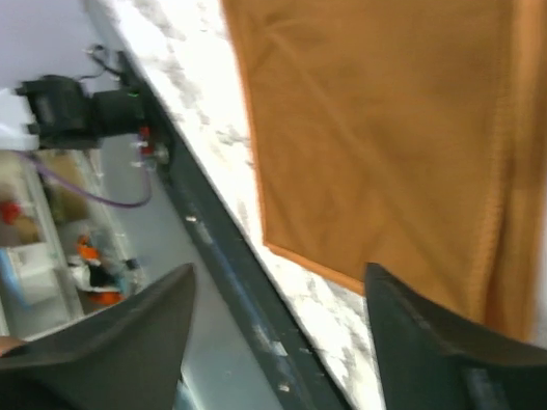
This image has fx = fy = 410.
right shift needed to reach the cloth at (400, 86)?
Yes

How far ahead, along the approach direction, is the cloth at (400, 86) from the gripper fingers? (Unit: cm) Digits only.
11

